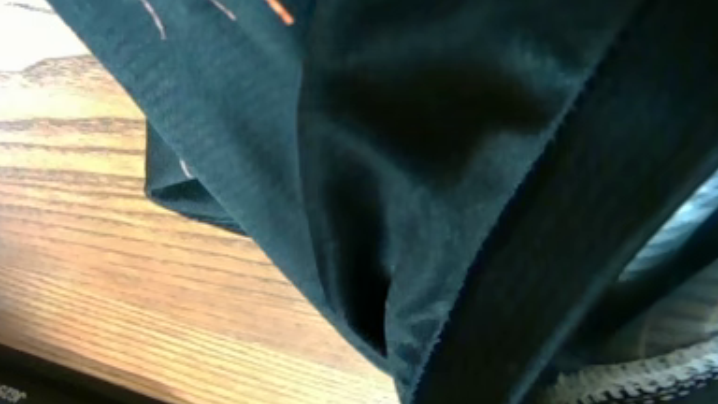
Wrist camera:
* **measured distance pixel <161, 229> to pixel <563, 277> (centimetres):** 14.5
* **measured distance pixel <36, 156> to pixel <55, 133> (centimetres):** 1.7
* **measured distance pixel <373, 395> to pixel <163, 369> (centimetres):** 10.6
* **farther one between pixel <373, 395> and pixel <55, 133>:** pixel <373, 395>
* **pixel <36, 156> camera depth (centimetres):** 18.5
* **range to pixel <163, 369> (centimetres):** 26.3
